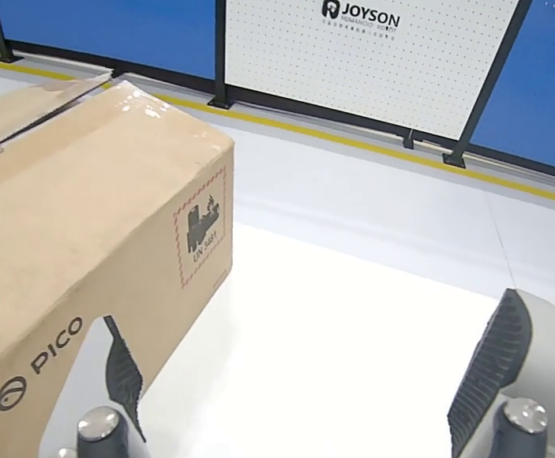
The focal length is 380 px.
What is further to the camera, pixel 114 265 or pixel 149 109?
pixel 149 109

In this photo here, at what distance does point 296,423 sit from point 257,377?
5.9 cm

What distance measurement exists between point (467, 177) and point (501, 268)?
78.2 cm

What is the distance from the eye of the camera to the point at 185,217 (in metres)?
0.33

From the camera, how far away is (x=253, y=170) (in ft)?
6.33

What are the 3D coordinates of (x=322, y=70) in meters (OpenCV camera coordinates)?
(0.244, -0.886, 2.332)

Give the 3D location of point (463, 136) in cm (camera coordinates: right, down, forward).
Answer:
(111.5, -54.3, 231.4)

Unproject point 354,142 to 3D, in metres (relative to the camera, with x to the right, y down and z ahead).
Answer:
(0.434, -0.477, 2.326)

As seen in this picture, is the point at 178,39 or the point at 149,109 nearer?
the point at 149,109

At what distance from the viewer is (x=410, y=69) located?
219.8 cm

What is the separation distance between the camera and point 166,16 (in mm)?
2376

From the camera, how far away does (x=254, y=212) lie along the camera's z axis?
165.8 cm

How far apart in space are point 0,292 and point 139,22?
8.551 feet

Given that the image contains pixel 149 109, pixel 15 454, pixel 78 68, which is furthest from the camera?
pixel 78 68

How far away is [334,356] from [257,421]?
0.342ft

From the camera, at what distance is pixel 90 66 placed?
2.66 metres

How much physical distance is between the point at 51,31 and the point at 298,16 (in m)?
1.55

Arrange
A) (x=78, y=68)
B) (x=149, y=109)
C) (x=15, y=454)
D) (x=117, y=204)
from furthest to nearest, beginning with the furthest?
(x=78, y=68)
(x=149, y=109)
(x=117, y=204)
(x=15, y=454)

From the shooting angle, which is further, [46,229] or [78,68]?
[78,68]

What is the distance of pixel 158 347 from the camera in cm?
34.3

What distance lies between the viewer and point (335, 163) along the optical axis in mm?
2098

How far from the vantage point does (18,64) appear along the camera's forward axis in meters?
2.62

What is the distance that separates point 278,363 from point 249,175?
5.115 feet
